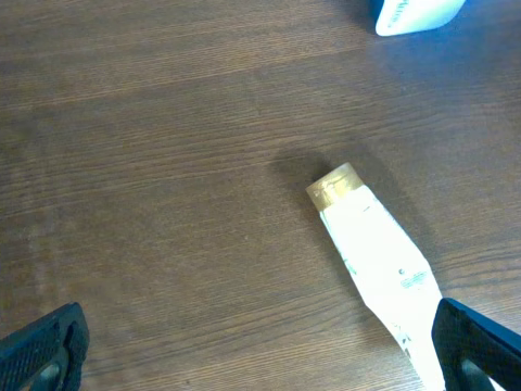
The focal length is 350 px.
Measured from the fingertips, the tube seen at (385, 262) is 23.8cm away.
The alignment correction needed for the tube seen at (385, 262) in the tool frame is 10.7cm to the right and 11.4cm down.
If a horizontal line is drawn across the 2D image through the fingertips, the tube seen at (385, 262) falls above it.
